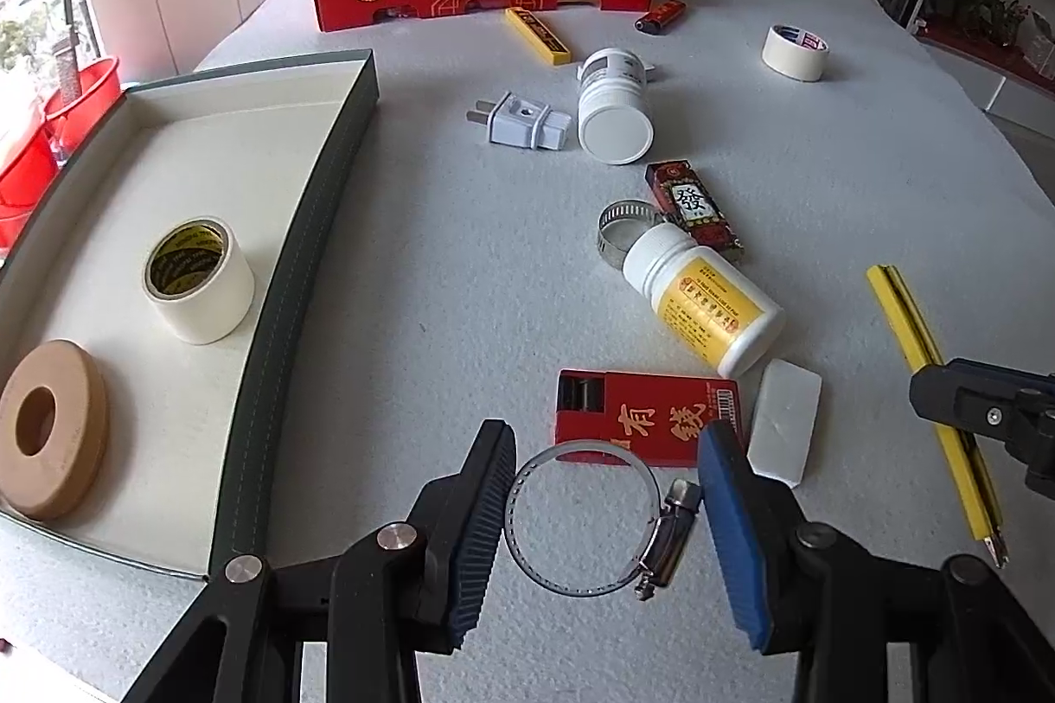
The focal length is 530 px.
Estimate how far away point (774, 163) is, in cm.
30.5
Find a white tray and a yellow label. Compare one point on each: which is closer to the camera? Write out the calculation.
White tray: at (255, 146), depth ~ 25.8 cm
Yellow label: at (702, 306), depth ~ 19.2 cm
Comparison: 19.2 < 25.8
Answer: yellow label
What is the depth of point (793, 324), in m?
0.232
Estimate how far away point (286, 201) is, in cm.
23.5
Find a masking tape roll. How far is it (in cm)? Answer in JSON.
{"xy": [188, 298], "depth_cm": 15.9}
